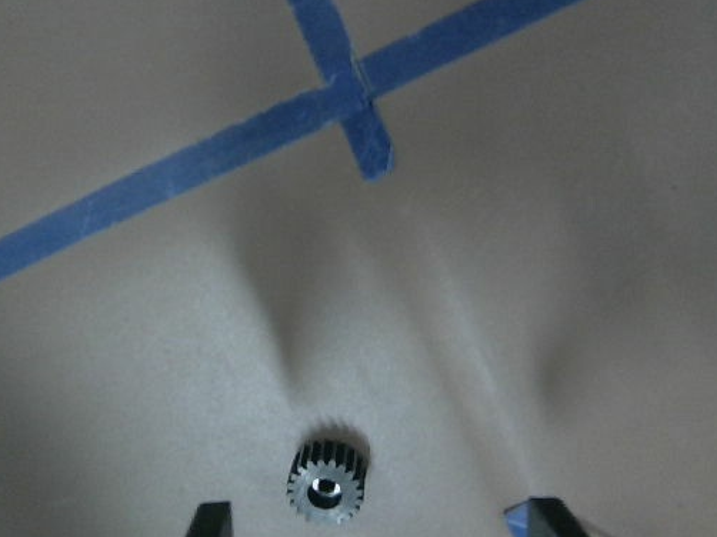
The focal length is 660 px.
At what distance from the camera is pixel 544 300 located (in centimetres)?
17.5

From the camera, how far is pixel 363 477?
0.186 m

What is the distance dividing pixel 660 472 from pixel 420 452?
66mm

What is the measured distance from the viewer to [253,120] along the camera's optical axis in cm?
16.7

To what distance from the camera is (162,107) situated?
0.167 metres

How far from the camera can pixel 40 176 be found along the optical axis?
0.173 meters

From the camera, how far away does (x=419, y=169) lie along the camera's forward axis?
168 mm

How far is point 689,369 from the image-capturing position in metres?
0.178

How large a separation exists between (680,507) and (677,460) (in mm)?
15

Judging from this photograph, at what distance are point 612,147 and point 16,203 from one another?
15.4 centimetres

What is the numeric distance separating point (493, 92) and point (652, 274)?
0.062 metres

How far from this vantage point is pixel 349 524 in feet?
0.641

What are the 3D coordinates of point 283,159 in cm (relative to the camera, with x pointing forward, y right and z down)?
(16.9, -1.9, -2.8)

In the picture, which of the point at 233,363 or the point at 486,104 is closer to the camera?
the point at 486,104

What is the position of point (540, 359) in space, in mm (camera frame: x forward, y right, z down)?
(179, 49, 24)

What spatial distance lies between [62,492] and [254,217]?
10.6cm

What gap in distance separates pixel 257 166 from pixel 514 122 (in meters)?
0.065

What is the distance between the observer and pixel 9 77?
0.167m

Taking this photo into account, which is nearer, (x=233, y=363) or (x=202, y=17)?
(x=202, y=17)

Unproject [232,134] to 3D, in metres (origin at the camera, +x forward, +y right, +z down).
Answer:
(0.168, -0.032, -0.034)
